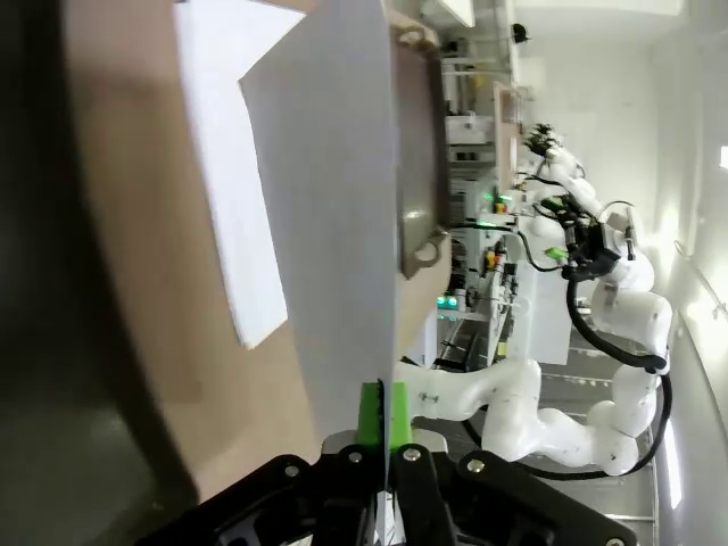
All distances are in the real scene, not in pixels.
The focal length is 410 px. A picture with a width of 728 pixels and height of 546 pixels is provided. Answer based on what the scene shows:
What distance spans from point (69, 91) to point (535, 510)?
0.929 ft

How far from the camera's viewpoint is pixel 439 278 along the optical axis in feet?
3.021

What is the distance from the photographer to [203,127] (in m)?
0.280

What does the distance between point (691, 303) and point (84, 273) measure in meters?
4.564

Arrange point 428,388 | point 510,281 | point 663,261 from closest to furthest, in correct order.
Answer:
point 428,388
point 510,281
point 663,261

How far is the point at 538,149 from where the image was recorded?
216.4cm

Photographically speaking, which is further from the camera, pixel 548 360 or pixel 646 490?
pixel 646 490

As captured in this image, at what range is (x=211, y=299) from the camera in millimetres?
308

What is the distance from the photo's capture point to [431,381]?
89.7 centimetres

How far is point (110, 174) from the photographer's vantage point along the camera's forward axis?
0.708 ft

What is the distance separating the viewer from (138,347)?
0.247 meters

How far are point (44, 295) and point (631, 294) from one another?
83.6cm

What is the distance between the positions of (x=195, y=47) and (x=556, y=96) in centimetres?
508.0

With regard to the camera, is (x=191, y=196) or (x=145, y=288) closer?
(x=145, y=288)

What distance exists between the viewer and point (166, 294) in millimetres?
268

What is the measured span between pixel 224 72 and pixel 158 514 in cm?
35.2

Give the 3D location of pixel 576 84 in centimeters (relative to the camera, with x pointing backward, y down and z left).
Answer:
(-406.1, -229.5, -254.5)

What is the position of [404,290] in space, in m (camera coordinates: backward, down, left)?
(-0.717, 0.023, -0.074)

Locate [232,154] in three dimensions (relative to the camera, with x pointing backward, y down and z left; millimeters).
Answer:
(-313, -100, 105)

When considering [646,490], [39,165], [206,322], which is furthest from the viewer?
[646,490]

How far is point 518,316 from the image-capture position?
2494 millimetres

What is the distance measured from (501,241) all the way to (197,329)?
238.7 cm

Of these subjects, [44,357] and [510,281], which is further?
[510,281]
